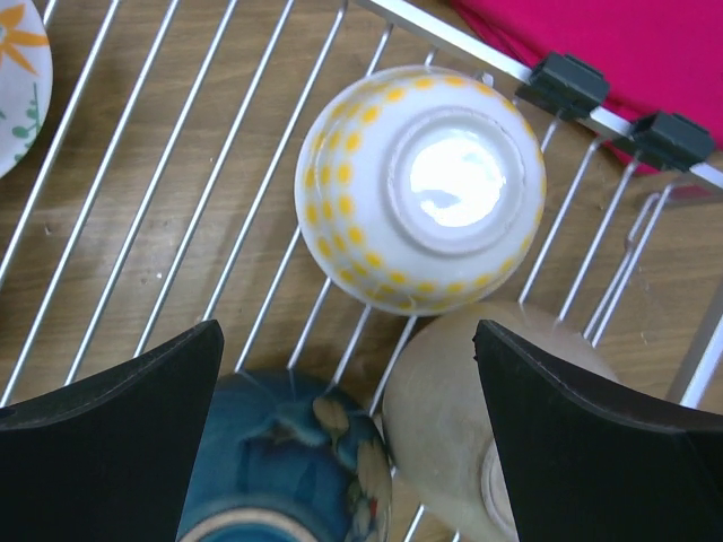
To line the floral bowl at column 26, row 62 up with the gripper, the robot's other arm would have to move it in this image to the right.
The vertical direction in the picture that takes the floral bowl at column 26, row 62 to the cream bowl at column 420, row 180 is down.
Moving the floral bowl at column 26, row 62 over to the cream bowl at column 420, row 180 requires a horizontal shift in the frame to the right.
